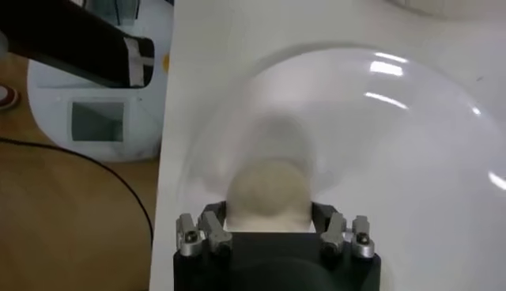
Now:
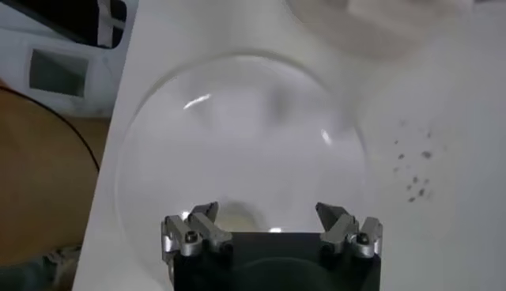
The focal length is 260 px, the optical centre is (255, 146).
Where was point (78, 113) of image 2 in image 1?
[120, 158]
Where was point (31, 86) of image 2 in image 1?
[73, 140]
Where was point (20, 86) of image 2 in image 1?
[65, 142]
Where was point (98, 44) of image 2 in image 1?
[131, 85]
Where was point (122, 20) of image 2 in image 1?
[151, 56]
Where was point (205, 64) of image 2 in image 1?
[267, 73]
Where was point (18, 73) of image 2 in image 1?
[62, 130]
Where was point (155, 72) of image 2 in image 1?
[204, 96]
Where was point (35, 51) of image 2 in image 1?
[74, 103]
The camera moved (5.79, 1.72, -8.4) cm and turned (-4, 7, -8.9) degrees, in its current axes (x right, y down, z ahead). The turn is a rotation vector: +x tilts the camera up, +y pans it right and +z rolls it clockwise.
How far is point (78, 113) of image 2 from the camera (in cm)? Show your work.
Same point in image 1: (120, 158)
Lens distortion: small
Corrected for the turn = (120, 158) rotated by (4, -7, 8.9) degrees = (78, 115)
Parallax in y = 115 − 113 = 2 px, too small to triangulate
Estimated depth ≈ 86.0 cm
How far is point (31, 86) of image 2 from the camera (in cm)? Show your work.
Same point in image 1: (73, 140)
Lens distortion: small
Corrected for the turn = (73, 140) rotated by (4, -7, 8.9) degrees = (24, 86)
Parallax in x = 24 − 31 = -7 px, too small to triangulate
Estimated depth ≈ 80.0 cm
